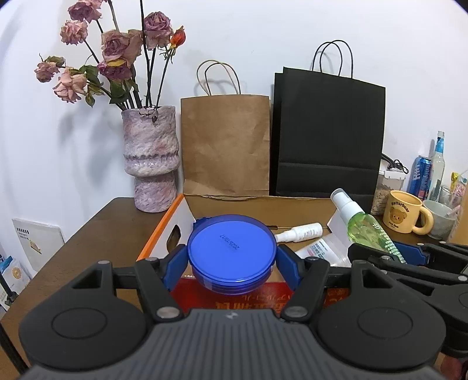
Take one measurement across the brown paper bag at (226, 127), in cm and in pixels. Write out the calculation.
True size ≈ 20.4 cm
Opposite edges: (181, 127), (269, 128)
Size in pixels = √((269 − 181)² + (128 − 127)²) = 88 px
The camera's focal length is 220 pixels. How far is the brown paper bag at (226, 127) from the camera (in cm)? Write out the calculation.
Distance from the camera = focal length × true size ÷ size in pixels = 220 × 20.4 ÷ 88 = 51.0 cm
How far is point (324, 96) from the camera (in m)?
0.389
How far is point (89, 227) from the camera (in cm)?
41.1
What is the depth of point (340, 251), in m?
0.254
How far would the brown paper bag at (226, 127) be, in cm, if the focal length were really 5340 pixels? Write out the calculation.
Distance from the camera = focal length × true size ÷ size in pixels = 5340 × 20.4 ÷ 88 = 1237.9 cm
